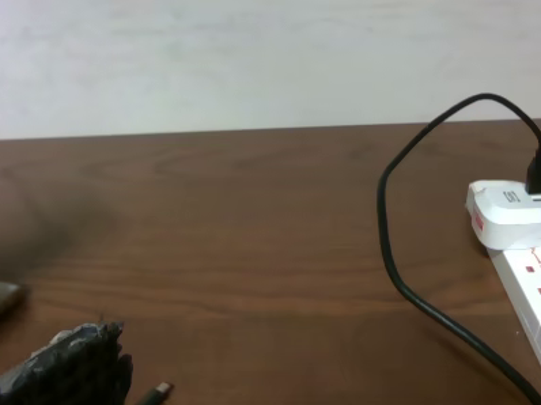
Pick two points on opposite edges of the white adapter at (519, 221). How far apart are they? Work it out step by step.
Actual size ≈ 5.1 cm
Edge pixels: (519, 182), (519, 248)
Apparent size = 248 − 182 = 66 px
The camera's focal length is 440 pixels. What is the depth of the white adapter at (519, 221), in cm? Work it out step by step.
Depth = focal length × actual size / apparent size = 440 × 5.1 / 66 = 34.0 cm
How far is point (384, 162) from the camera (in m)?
0.511
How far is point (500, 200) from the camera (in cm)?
32.6
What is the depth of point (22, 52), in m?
0.576
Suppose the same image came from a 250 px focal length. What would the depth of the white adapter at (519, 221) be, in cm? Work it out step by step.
Depth = focal length × actual size / apparent size = 250 × 5.1 / 66 = 19.3 cm
